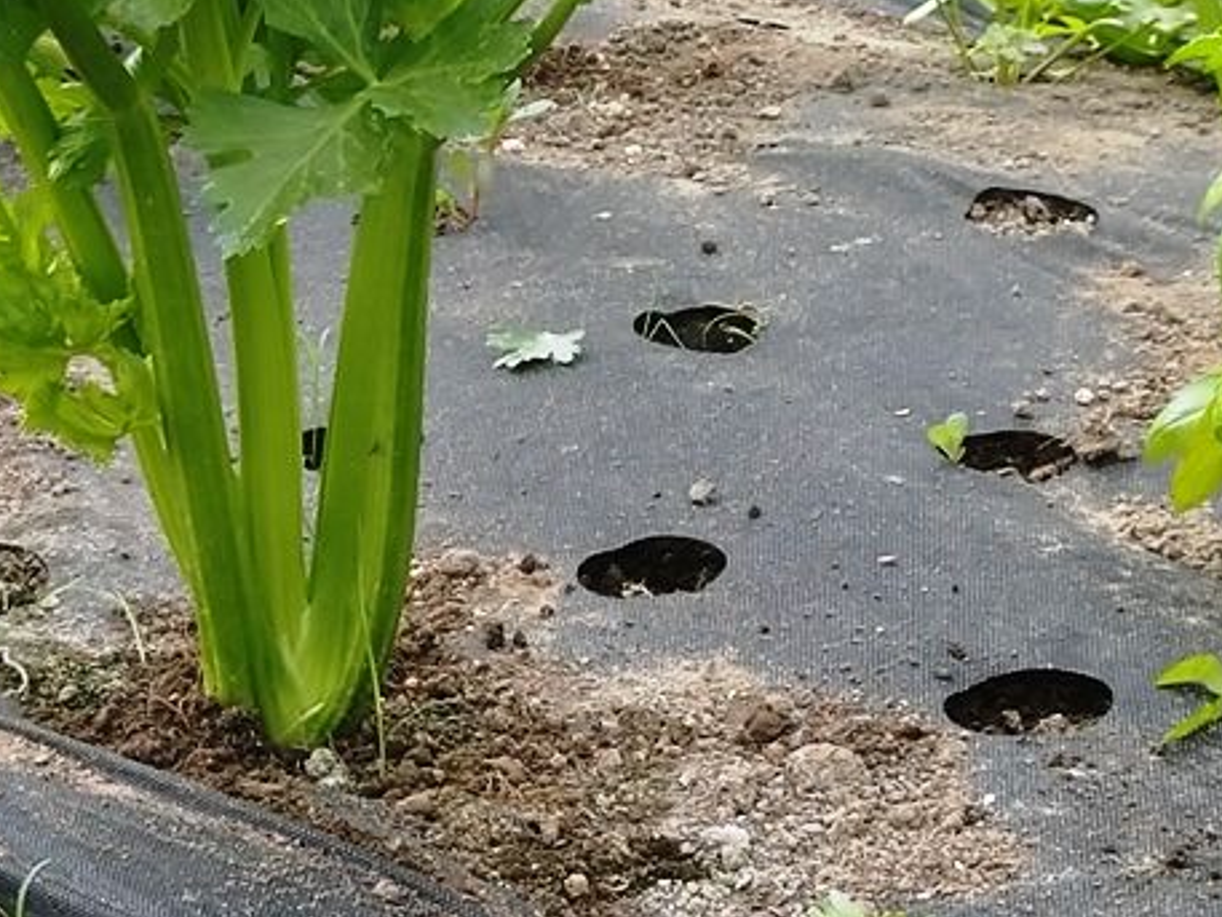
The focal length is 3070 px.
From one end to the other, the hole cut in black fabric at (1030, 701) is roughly 61 mm.
